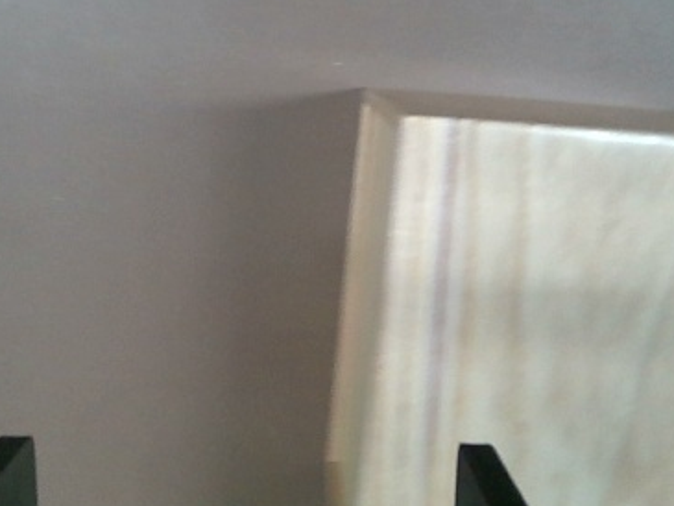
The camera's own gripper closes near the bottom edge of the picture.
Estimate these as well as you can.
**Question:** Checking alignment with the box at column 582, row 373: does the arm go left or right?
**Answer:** right

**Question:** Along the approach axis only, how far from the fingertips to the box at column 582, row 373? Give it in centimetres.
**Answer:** 24.5

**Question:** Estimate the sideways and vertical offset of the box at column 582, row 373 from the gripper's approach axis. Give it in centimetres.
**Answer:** right by 17.8, down by 5.3

